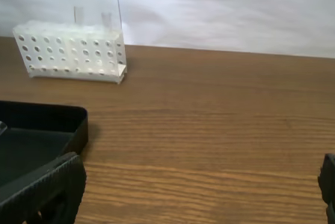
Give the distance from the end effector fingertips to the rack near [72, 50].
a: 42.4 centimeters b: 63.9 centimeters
a
